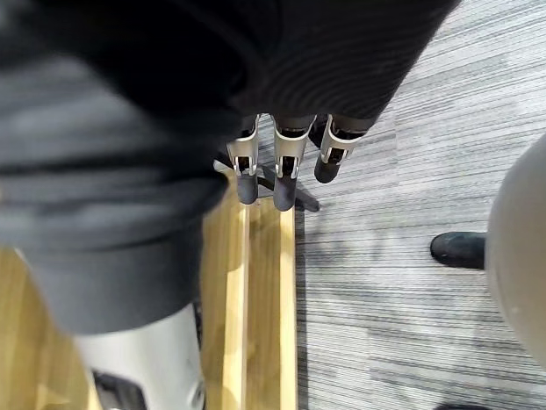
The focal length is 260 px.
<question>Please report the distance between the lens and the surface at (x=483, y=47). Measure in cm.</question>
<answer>57.3 centimetres.</answer>
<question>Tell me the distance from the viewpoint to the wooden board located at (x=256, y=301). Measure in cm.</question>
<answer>57.5 centimetres.</answer>
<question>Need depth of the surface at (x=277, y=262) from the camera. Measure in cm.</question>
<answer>59.6 centimetres.</answer>
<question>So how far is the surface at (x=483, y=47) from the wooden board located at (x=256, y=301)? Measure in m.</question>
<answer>0.719 metres.</answer>
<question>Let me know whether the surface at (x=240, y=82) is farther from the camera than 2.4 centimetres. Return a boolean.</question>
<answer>True</answer>
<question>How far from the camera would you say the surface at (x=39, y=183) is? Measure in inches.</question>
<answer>1.8 inches.</answer>
